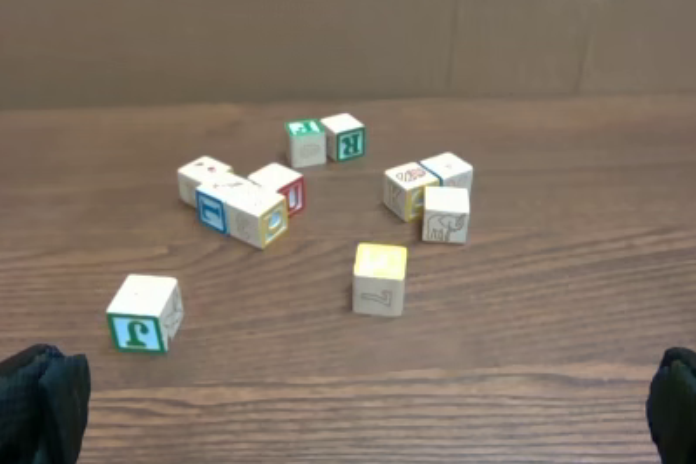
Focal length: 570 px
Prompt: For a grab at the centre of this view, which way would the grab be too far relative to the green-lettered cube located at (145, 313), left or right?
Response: right

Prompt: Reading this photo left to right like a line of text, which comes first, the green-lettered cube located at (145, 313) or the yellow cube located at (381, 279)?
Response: the green-lettered cube

